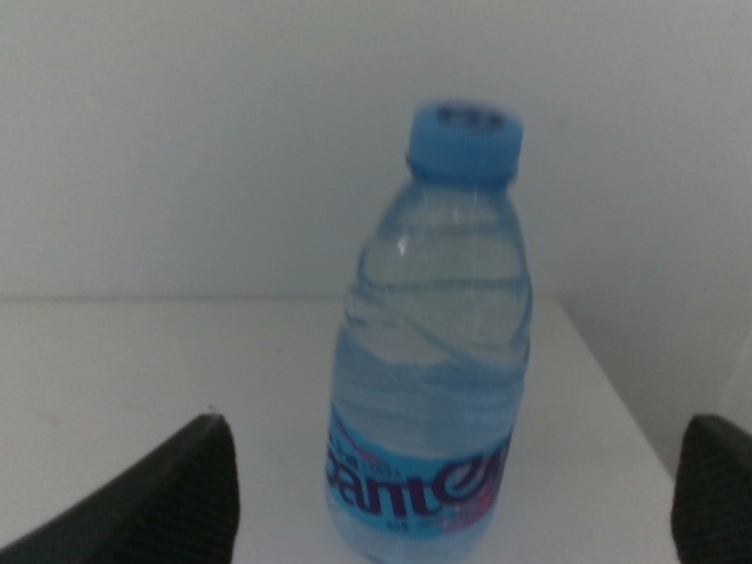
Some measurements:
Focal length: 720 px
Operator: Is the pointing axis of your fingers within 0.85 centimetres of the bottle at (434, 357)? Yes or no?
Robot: no
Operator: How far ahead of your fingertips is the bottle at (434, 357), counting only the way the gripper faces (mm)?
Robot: roughly 80 millimetres
